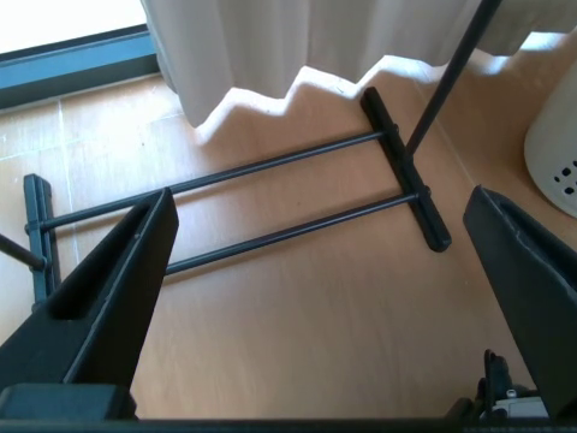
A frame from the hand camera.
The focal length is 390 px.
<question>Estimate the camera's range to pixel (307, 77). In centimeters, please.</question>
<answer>Depth: 95.4 centimeters.</answer>
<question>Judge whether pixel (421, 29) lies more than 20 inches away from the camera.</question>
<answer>yep</answer>
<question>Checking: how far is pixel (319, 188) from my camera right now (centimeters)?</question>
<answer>Close to 84.2 centimeters.</answer>
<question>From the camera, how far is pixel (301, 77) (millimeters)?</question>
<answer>Depth: 954 millimeters.</answer>
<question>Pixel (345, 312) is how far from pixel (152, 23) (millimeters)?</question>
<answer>Somewhere around 591 millimeters.</answer>
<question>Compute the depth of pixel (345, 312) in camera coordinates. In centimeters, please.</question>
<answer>Estimated at 74.1 centimeters.</answer>
